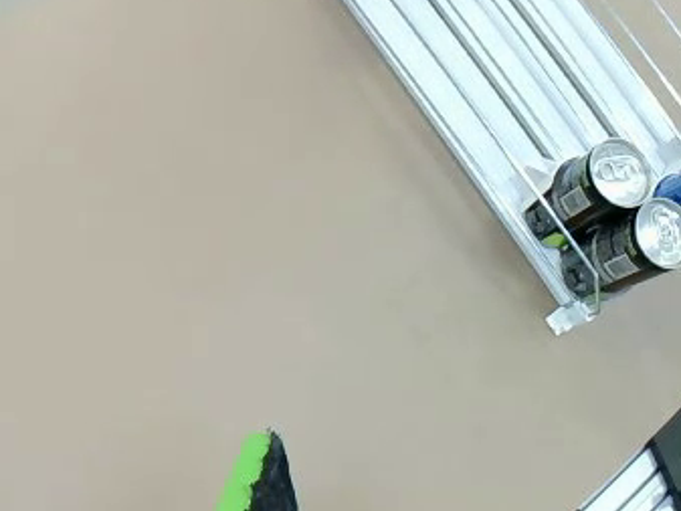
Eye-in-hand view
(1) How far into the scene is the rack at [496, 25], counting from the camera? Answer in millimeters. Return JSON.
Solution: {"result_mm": 626}
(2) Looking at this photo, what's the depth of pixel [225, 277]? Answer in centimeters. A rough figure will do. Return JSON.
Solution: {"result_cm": 53}
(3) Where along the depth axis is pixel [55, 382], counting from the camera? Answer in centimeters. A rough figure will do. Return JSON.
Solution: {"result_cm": 49}
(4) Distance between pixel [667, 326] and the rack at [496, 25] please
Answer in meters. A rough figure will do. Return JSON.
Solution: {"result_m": 0.31}
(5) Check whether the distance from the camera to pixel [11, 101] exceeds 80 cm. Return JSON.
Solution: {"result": false}
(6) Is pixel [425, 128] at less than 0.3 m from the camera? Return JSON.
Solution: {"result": false}
